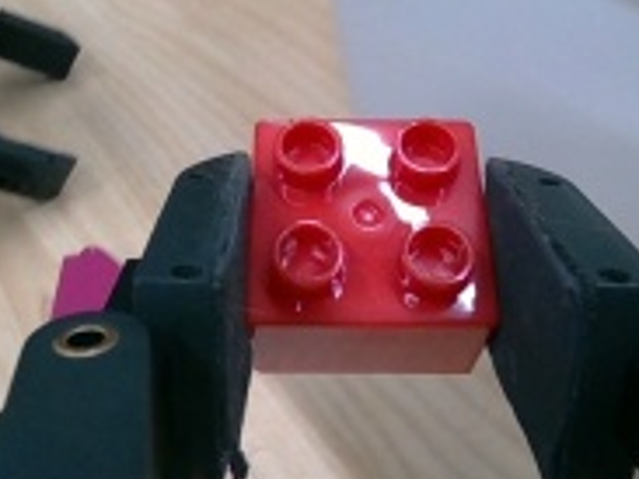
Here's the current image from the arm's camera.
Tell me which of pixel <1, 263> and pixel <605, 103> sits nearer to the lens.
Pixel <605, 103>, it seems.
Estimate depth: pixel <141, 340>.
About 7.1cm from the camera.
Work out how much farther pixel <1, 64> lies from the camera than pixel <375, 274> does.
Roughly 28.9cm.
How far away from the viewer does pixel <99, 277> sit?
It's about 25.2cm away.
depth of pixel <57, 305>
I'd estimate 24.8cm.
